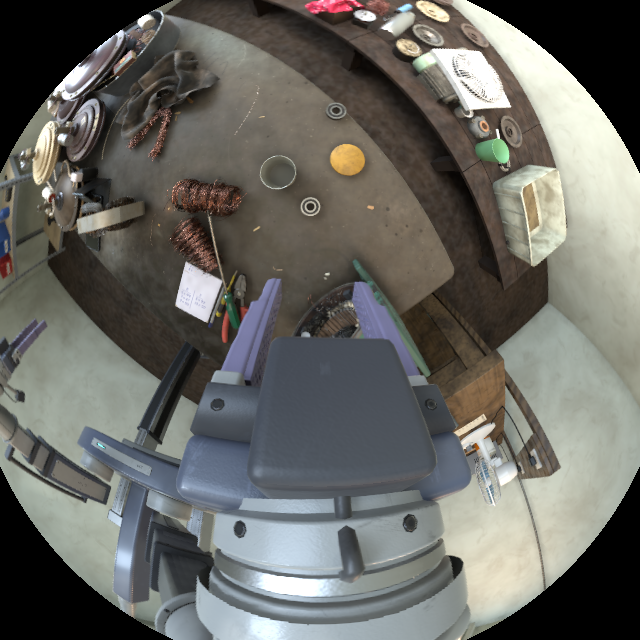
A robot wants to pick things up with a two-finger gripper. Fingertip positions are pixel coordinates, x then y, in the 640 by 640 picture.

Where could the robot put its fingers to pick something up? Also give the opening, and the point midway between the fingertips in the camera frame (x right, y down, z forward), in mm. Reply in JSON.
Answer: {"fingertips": [[294, 202], [324, 210]], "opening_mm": 57, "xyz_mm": [-18, -206, 347]}

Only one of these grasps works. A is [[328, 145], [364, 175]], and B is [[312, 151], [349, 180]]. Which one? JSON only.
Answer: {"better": "A", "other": "slips"}

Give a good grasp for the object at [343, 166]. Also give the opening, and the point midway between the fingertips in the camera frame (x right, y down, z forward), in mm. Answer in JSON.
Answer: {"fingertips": [[328, 145], [363, 175]], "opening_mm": 85, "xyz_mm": [47, -282, 298]}

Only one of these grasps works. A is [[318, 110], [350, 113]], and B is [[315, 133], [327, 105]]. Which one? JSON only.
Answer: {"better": "A", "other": "finger_hits_object"}

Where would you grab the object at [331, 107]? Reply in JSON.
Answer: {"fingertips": [[318, 109], [350, 116]]}

